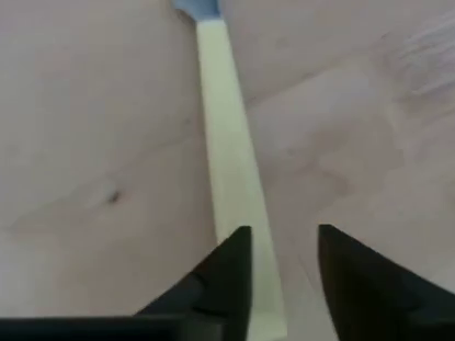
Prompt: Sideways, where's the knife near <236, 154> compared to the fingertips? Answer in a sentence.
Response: My estimate is 1.5 cm to the left.

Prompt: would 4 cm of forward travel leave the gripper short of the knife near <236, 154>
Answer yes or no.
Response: no

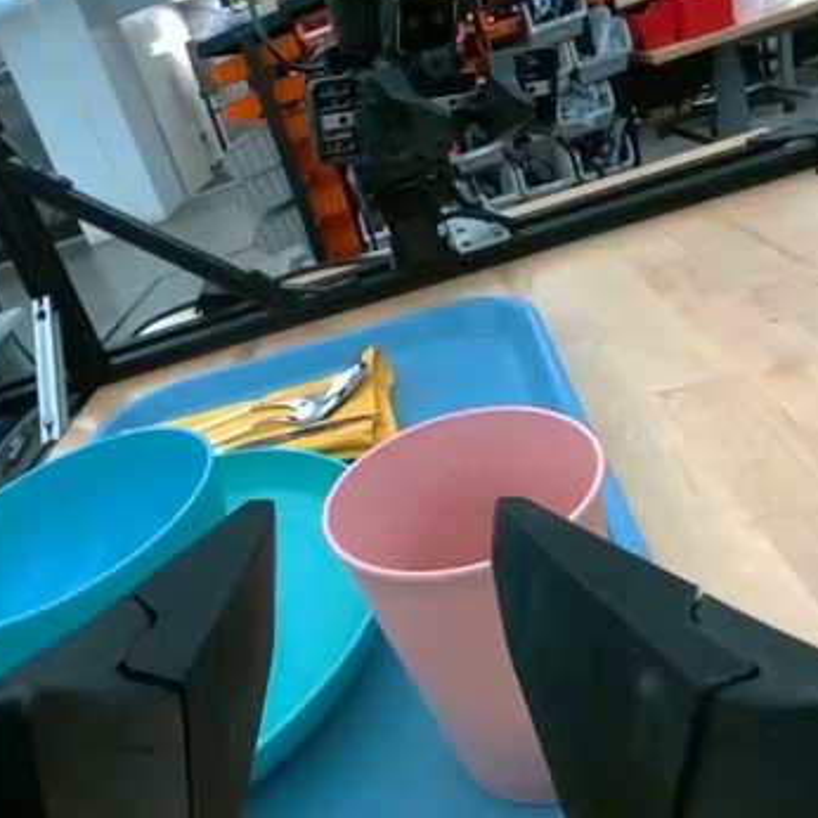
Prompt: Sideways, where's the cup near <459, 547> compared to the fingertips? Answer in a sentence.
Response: My estimate is 3.9 cm to the right.

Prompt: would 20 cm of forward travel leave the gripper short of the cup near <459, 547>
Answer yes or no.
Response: no

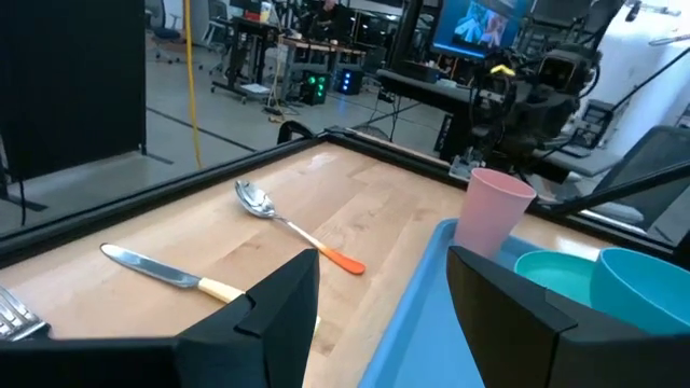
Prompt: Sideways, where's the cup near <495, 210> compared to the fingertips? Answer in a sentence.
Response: My estimate is 16.8 cm to the right.

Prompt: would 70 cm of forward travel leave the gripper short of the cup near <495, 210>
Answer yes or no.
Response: no

